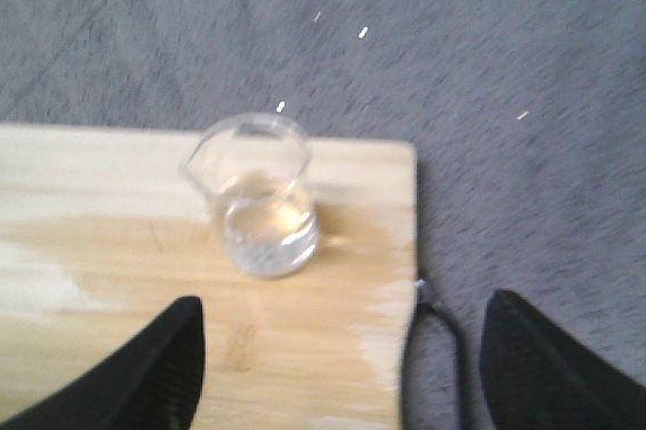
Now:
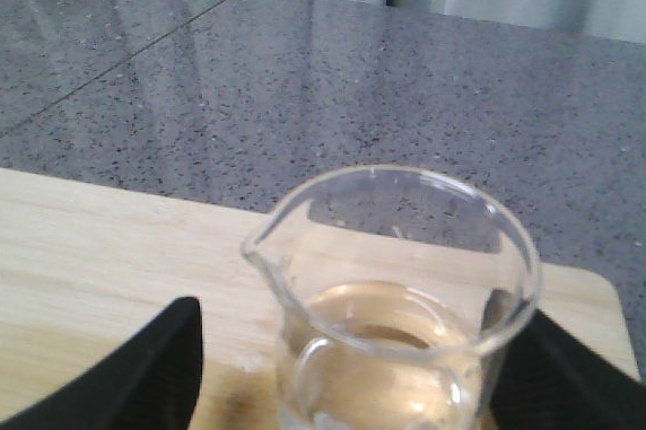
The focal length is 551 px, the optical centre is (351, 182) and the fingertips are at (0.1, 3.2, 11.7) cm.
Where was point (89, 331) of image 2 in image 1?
[118, 213]
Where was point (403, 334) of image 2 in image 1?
[270, 191]
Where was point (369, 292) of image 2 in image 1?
[249, 177]
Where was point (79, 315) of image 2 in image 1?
[110, 206]
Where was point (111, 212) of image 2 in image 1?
[107, 145]
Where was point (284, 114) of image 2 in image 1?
[216, 51]
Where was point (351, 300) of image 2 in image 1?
[241, 184]
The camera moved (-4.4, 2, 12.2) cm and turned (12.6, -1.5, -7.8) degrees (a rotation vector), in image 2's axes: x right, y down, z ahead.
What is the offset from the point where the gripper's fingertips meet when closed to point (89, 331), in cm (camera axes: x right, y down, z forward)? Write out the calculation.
In image 1: (118, 213)
Lens distortion: small
With the camera's turn undone = (118, 213) rotated by (-12.6, 1.5, 7.8) degrees = (118, 304)
Parallax in x = 118 - 89 = 29 px
Pixels from centre = 118 - 351 = -233 px
Depth = (focal length * move right - pixels from centre * move ahead) / parallax = (551 * (-4.4) - (-233) * 12.2) / 29 = (-2424.4 - (-2842.6)) / 29 = 418.2 / 29 = 14.4 cm
Right of the camera = (x - centre x) * depth / focal length = (89 - 351) * 14.4 / 551 = -6.8 cm
Down from the camera = (y - centre y) * depth / focal length = (331 - 182) * 14.4 / 551 = 3.9 cm
Offset = (right, down, depth) - fingertips = (-6.8, 3.9, 14.4) - (0.1, 3.2, 11.7) = (-6.9, 0.7, 2.7) cm
Between the fingers? no
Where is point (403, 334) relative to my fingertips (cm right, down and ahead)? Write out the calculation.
In image 1: (270, 191)
Lens distortion: small
With the camera's turn undone = (270, 191) rotated by (-12.6, 1.5, 7.8) degrees = (274, 303)
Parallax in x = 274 - 403 = -129 px
Pixels from centre = 274 - 351 = -77 px
Depth = (focal length * move right - pixels from centre * move ahead) / parallax = (551 * (-4.4) - (-77) * 12.2) / (-129) = (-2424.4 - (-939.4)) / (-129) = -1485 / (-129) = 11.5 cm
Right of the camera = (x - centre x) * depth / focal length = (403 - 351) * 11.5 / 551 = 1.1 cm
Down from the camera = (y - centre y) * depth / focal length = (334 - 182) * 11.5 / 551 = 3.2 cm
Offset = (right, down, depth) - fingertips = (1.1, 3.2, 11.5) - (0.1, 3.2, 11.7) = (1.0, 0.0, -0.2) cm
Between the fingers? yes
